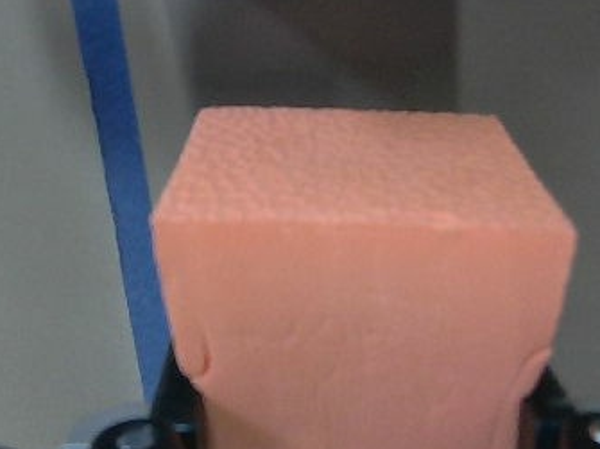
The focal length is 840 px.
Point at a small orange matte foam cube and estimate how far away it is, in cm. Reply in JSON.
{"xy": [366, 265], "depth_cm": 11.7}
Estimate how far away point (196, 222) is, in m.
0.117
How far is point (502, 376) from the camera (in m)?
0.124
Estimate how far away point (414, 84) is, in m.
0.188
